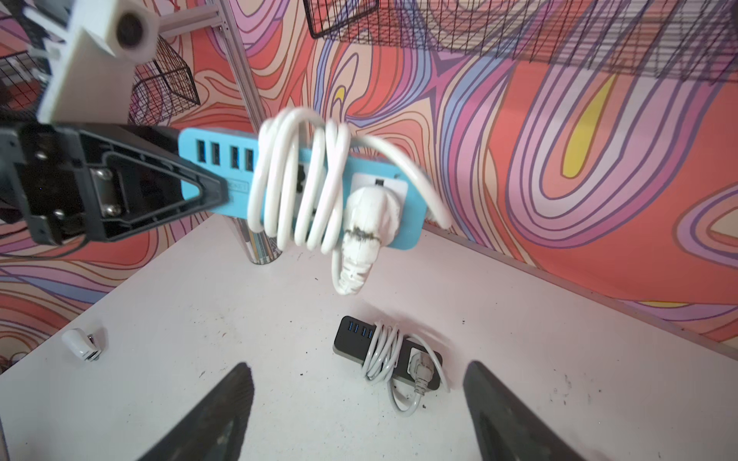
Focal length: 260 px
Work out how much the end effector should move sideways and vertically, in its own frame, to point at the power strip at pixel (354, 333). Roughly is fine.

Left 1 cm, then down 21 cm.

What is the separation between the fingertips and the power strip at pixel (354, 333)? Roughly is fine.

About 30 cm.

